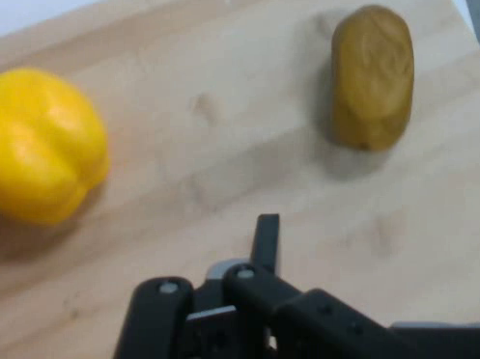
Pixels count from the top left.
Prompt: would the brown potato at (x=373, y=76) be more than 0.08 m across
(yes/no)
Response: No

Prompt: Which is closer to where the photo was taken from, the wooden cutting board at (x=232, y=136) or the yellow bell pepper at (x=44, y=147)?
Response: The closer one is the yellow bell pepper.

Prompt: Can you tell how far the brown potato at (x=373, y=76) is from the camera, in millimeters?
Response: That's 327 mm.

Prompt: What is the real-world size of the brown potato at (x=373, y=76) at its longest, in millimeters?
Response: I'd say 89 mm.

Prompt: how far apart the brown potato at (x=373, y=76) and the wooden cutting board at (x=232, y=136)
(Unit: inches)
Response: roughly 4 in

